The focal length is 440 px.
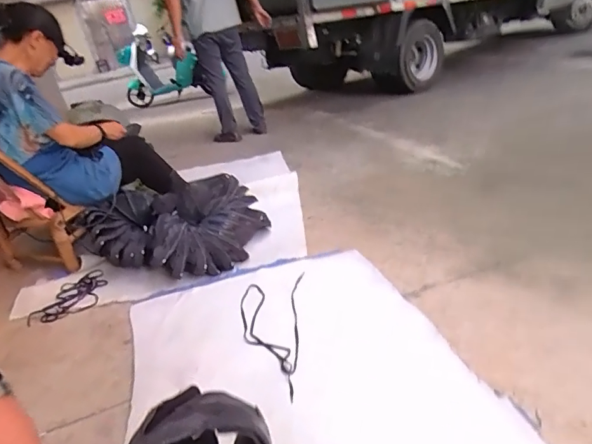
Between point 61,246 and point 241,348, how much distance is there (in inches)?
36.03

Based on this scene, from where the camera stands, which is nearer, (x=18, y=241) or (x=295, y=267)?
(x=295, y=267)

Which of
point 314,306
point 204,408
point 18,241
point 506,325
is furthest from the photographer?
point 18,241

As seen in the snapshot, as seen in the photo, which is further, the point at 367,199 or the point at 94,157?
the point at 367,199

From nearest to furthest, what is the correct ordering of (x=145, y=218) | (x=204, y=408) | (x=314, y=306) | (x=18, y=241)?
(x=204, y=408) < (x=314, y=306) < (x=145, y=218) < (x=18, y=241)

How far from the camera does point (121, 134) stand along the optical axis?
1834 mm

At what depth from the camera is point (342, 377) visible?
1.043 m

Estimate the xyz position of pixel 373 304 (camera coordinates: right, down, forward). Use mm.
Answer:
(223, 237, 1271)

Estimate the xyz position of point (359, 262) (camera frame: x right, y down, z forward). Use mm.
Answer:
(214, 137, 1499)

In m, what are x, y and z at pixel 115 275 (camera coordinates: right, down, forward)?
(-0.671, 0.198, 1.657)

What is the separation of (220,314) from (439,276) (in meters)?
0.688

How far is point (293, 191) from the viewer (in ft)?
6.619

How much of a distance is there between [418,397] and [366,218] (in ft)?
3.200

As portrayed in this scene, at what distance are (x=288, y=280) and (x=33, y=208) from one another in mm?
983

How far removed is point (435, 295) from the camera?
1.285 m

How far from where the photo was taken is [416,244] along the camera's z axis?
5.247ft

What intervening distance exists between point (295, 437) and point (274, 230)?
0.908 m

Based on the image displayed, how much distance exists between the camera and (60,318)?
1472 mm

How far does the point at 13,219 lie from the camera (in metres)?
1.650

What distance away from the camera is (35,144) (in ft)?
5.212

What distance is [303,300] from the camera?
1354 mm

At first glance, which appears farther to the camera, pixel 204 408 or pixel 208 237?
pixel 208 237

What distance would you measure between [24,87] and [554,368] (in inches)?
69.69
